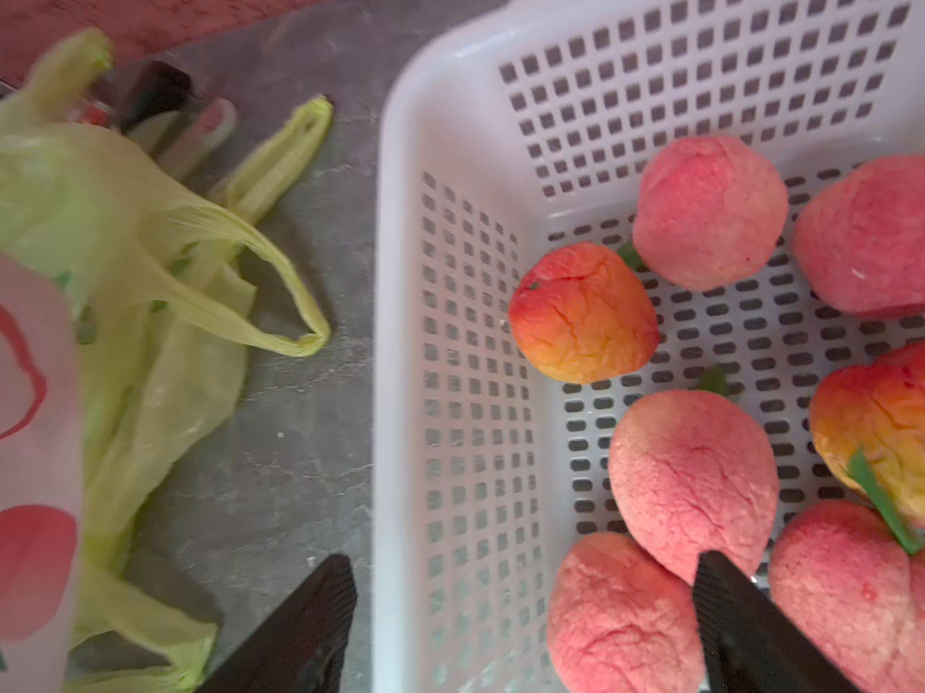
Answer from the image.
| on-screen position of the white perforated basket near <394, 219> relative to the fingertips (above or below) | above |
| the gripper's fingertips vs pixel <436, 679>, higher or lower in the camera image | higher |
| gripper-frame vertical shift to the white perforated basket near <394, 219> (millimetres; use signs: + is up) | 45 |
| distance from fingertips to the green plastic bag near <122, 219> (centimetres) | 35.6 |
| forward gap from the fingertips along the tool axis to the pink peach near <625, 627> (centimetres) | 3.5 |
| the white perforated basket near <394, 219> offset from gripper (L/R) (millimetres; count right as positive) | -52 |
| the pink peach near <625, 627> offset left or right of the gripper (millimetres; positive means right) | 38 |
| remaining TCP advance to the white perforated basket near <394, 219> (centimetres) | 11.7 |
